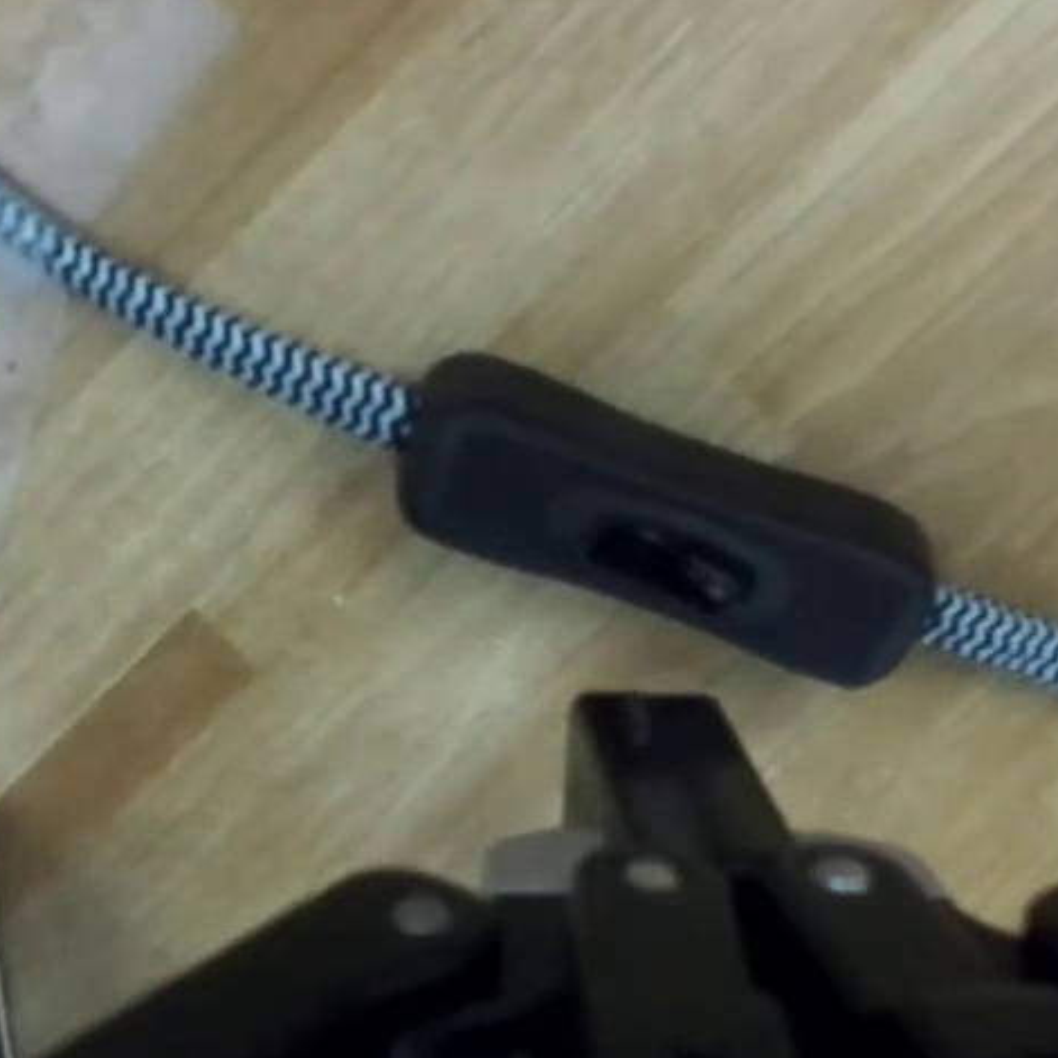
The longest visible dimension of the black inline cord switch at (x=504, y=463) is 5.7 centimetres.
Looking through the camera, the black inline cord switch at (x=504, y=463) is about 17.0 centimetres away.
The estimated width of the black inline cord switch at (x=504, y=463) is 1.9 centimetres.
